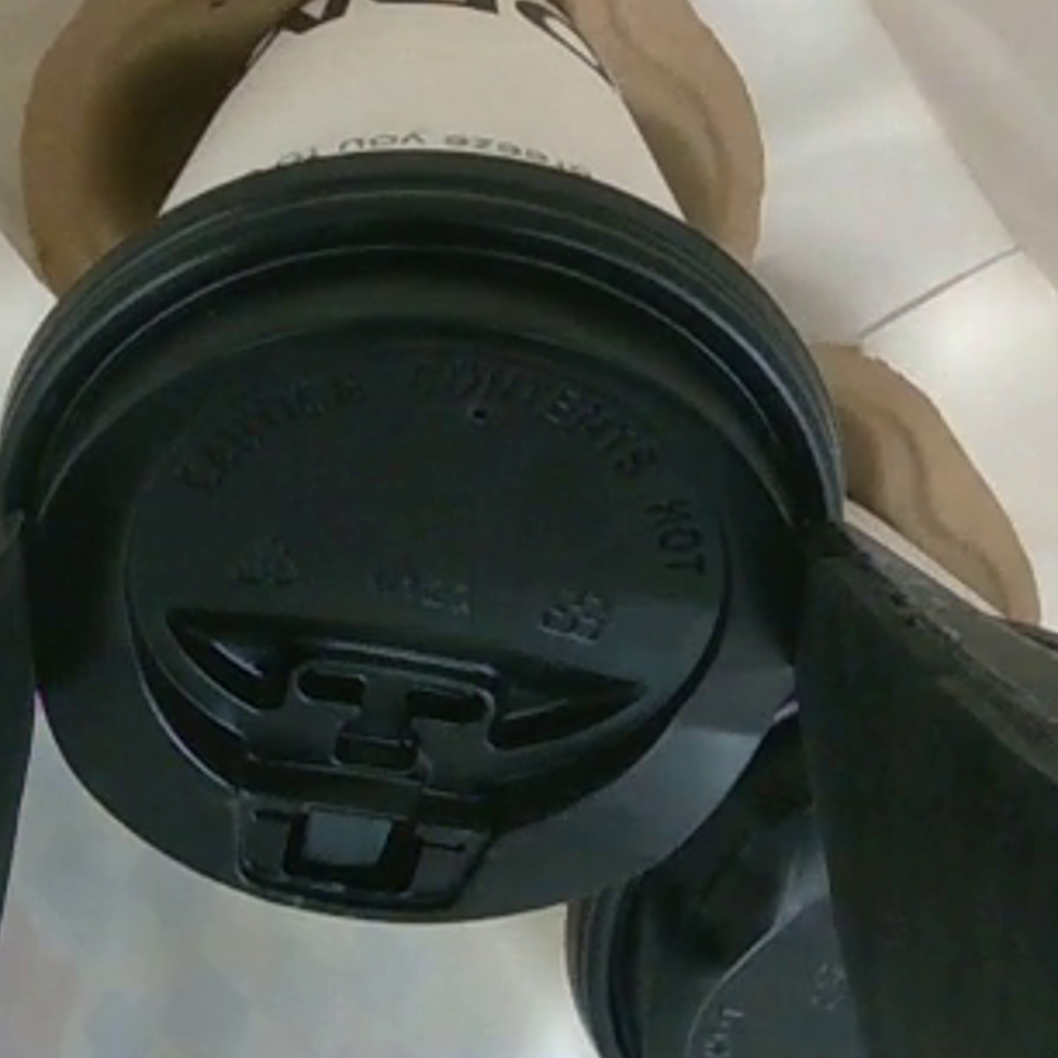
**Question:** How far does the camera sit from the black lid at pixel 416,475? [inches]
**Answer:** about 6 inches

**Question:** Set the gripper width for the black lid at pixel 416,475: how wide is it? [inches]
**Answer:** about 3 inches

